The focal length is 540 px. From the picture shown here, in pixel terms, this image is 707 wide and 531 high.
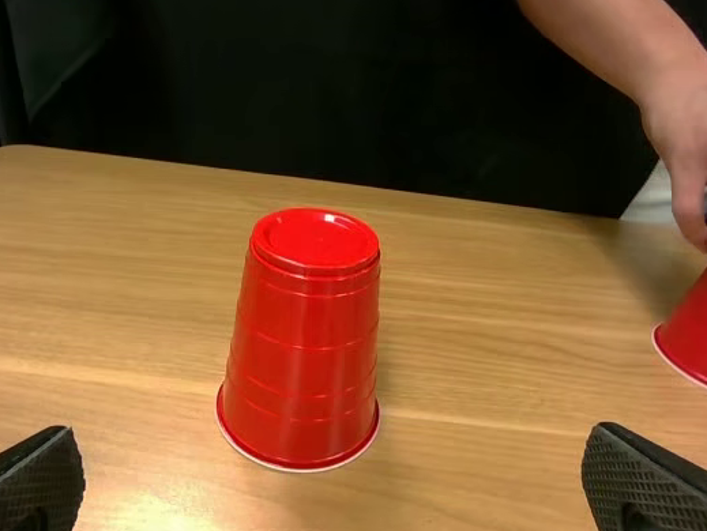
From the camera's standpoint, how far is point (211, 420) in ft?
0.953

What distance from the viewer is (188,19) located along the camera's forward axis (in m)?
0.593

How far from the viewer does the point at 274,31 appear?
0.596 metres

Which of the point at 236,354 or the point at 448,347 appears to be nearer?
the point at 236,354

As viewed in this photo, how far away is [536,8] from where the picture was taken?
0.511 metres

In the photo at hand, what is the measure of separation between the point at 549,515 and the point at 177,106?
0.580m

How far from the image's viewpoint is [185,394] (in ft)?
0.996

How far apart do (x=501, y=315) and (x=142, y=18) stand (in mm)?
507

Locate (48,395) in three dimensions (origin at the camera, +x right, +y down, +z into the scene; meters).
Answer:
(-0.171, 0.073, 0.288)

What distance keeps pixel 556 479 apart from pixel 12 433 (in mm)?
288

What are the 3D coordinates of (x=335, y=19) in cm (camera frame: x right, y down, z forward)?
(-2.0, -27.0, 58.8)

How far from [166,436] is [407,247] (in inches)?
11.46

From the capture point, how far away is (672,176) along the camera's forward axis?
39.3 cm

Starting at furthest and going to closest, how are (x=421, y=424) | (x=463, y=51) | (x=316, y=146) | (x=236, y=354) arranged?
(x=316, y=146), (x=463, y=51), (x=421, y=424), (x=236, y=354)

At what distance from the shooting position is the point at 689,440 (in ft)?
1.085

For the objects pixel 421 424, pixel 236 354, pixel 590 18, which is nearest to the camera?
pixel 236 354

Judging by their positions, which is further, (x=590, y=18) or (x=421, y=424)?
(x=590, y=18)

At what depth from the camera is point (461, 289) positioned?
0.450 metres

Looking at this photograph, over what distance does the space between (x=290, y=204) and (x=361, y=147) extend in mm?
150

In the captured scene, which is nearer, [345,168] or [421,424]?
[421,424]

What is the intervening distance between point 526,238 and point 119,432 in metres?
0.425

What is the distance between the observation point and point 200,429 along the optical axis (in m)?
0.284

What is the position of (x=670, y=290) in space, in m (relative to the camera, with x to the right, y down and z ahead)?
(0.291, 0.023, 0.499)
